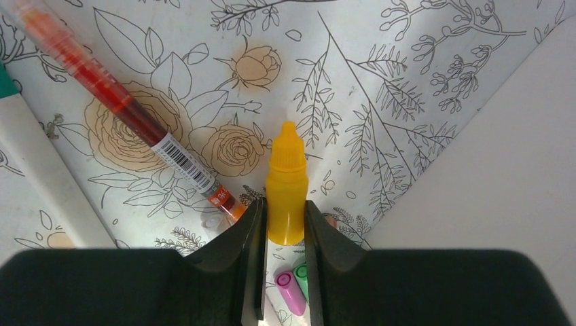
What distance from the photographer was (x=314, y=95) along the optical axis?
13.6cm

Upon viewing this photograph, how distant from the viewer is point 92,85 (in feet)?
0.333

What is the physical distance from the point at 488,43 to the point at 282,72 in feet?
0.365

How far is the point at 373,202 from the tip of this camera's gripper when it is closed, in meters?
0.060

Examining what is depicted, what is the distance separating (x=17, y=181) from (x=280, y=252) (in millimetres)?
127

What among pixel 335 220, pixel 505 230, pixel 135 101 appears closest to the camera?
pixel 135 101

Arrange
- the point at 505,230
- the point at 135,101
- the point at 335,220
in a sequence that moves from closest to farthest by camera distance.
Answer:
the point at 135,101, the point at 505,230, the point at 335,220

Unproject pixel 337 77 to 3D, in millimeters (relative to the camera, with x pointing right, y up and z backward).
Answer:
(22, 41, -135)

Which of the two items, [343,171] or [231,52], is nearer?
[231,52]

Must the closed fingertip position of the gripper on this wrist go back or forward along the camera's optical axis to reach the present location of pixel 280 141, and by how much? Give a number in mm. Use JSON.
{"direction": "back", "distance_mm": 22}

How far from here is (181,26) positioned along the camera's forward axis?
0.109 m

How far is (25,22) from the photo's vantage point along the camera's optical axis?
93 millimetres

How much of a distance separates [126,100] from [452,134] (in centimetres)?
16.8

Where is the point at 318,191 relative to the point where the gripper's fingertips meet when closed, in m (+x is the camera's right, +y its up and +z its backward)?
(0.018, 0.005, -0.012)

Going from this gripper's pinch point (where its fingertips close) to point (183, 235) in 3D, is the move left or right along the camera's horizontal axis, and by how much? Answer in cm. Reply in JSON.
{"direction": "left", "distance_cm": 5.3}

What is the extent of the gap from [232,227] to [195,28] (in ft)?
0.250

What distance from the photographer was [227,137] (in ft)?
0.437

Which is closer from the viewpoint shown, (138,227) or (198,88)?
(198,88)

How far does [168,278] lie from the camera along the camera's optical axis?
0.040m

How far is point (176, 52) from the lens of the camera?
113mm

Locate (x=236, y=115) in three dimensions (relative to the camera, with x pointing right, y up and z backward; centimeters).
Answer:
(-2.4, 2.2, -13.0)

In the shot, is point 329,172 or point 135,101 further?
point 329,172

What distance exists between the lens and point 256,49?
0.120 meters

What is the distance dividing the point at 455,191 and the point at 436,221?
0.019 metres

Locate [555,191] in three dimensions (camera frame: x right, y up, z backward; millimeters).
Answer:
(115, -11, -125)

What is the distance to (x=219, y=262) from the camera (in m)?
0.070

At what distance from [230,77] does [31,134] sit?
76 millimetres
